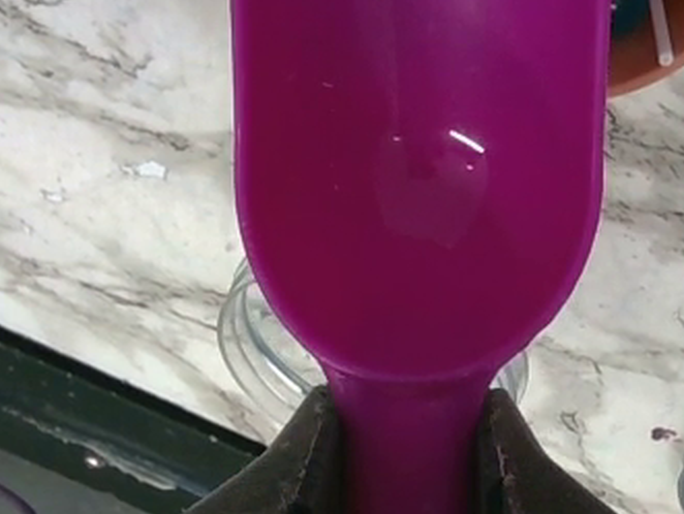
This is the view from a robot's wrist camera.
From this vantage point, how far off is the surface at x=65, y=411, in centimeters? 45.8 centimeters.
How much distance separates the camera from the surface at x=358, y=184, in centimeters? 12.5 centimeters.
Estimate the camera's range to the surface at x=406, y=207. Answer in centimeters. 12.5 centimeters.
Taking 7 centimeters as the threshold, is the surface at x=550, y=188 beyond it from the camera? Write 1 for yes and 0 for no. 1
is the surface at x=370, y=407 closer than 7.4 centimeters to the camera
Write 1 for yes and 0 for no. 0
